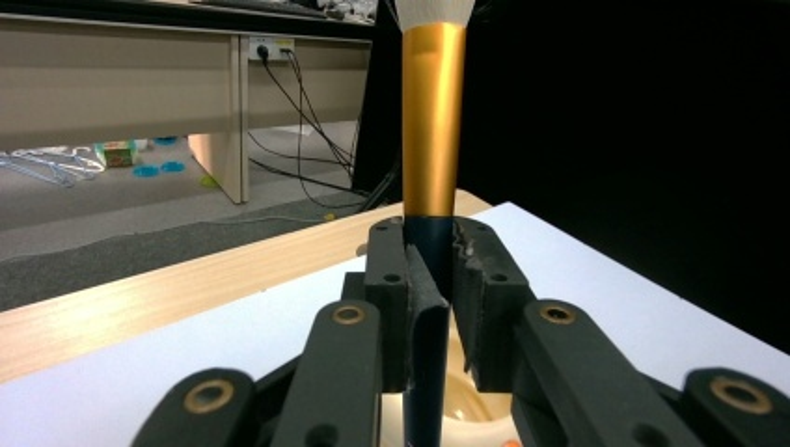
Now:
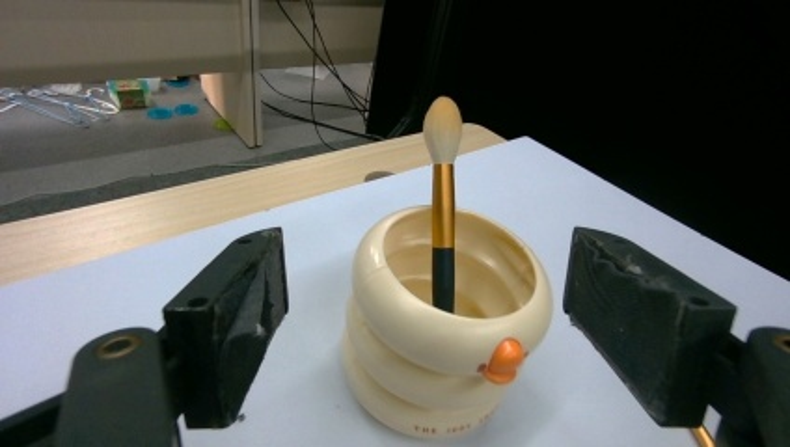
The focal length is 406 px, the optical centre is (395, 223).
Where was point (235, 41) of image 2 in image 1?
[224, 104]
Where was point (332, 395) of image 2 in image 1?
out of view
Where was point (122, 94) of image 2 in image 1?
[109, 153]
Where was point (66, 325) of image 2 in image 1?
[60, 428]
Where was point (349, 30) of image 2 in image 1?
[334, 92]
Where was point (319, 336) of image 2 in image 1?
hidden
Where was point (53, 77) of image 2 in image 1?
[41, 141]
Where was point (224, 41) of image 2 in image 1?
[213, 104]
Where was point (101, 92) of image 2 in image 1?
[88, 151]
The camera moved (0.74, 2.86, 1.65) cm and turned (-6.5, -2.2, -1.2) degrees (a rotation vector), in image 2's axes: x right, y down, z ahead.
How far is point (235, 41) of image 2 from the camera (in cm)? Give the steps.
Same point in image 1: (224, 104)
Lens distortion: small
Corrected for the turn = (224, 104) rotated by (6.5, 2.2, 1.2) degrees = (239, 51)
Shift in y = 51 - 41 = 10 px
Pixels from centre = 51 - 223 = -172 px
Depth = (focal length · move down - pixels from centre · move ahead) / shift = (406 · 2.86 - (-172) · 1.65) / 10 = (1161.16 - (-283.8)) / 10 = 1444.96 / 10 = 144.5 cm
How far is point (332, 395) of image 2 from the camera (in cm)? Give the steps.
Same point in image 1: out of view, so can't triangulate
Estimated depth ≈ 24.1 cm
